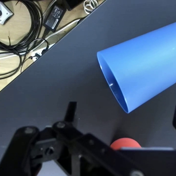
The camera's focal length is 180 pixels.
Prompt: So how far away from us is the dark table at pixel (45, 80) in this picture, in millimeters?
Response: Roughly 281mm

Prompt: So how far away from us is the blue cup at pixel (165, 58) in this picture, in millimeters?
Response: Roughly 204mm

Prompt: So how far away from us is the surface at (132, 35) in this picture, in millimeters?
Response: Roughly 265mm

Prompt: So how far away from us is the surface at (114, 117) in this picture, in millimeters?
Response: Roughly 294mm

